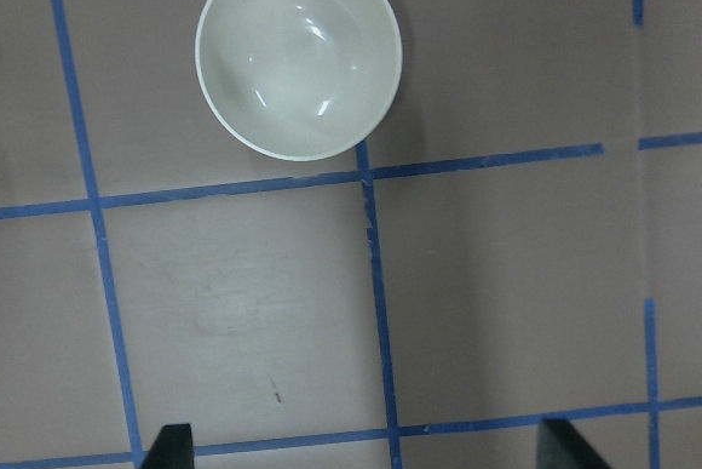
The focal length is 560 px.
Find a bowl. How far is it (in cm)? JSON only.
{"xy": [299, 52], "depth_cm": 47.8}
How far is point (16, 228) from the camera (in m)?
0.50
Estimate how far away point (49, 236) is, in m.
0.50
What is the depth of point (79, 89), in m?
0.48
